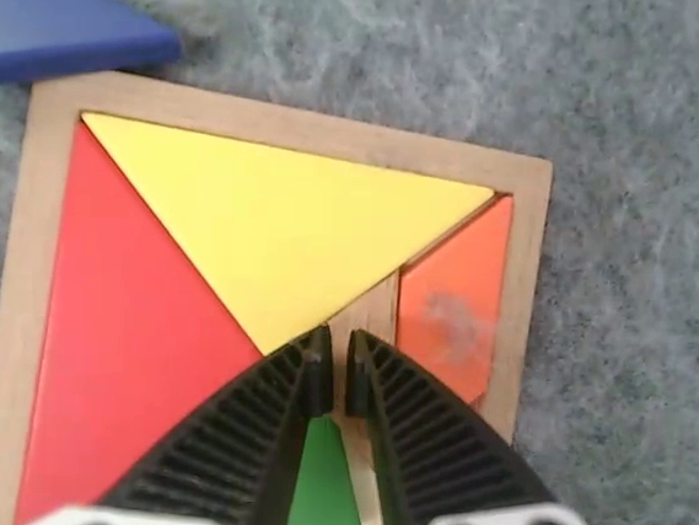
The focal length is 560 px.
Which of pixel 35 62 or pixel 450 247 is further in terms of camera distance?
pixel 450 247

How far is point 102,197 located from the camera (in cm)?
12.7

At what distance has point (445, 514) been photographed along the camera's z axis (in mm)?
79

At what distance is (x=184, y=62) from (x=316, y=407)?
85mm

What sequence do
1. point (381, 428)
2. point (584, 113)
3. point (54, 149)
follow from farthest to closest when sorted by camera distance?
1. point (584, 113)
2. point (54, 149)
3. point (381, 428)

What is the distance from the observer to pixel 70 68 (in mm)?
120

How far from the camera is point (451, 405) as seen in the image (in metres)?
0.101

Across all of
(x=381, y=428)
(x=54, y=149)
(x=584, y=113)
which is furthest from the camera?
(x=584, y=113)

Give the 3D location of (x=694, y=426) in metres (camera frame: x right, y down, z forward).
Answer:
(0.097, 0.046, 0.157)

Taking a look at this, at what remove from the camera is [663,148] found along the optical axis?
0.499ft

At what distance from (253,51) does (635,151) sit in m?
0.105

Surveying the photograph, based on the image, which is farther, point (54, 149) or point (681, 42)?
point (681, 42)

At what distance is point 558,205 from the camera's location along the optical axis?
0.148 meters

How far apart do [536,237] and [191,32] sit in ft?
0.326

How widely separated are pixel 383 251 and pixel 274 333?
33 mm

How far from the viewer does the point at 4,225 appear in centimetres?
12.9

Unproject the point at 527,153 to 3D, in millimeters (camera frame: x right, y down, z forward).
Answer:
(47, -29, 146)

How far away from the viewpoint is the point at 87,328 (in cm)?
12.8

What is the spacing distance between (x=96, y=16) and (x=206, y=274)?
6.0 centimetres

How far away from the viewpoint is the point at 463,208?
14.1 centimetres

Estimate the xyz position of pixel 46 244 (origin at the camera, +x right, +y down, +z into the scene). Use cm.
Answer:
(-6.7, -0.4, 12.6)

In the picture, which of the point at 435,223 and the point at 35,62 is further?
the point at 435,223

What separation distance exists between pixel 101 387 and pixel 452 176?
0.097m
